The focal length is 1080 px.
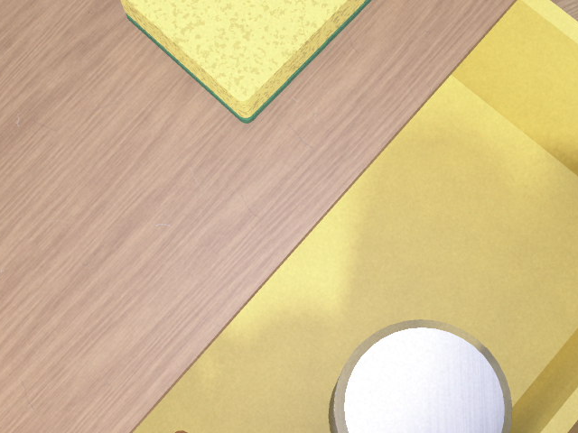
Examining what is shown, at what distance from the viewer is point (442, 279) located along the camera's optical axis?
56.9cm

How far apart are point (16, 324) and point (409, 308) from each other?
0.233m

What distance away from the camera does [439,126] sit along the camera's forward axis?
1.925ft

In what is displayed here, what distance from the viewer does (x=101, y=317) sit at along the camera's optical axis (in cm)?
40.1

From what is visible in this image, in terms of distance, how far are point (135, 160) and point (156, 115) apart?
19mm

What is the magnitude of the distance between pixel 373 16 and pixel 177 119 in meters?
0.087

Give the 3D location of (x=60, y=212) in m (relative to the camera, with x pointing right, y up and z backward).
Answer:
(-0.087, 0.002, -0.410)

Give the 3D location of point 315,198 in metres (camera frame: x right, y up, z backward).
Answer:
(0.010, 0.007, -0.410)

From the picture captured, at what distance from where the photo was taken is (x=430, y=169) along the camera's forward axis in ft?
1.909

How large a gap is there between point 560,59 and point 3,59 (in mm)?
243

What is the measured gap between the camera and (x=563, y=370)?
498mm

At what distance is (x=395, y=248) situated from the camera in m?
0.573

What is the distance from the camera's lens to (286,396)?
0.557 m

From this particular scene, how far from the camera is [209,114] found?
417 millimetres

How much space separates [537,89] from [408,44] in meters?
0.130

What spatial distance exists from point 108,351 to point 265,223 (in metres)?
0.075

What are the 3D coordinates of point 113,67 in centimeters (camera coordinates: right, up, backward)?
(-6.9, 5.8, -42.2)

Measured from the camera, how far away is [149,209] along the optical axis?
1.344 feet
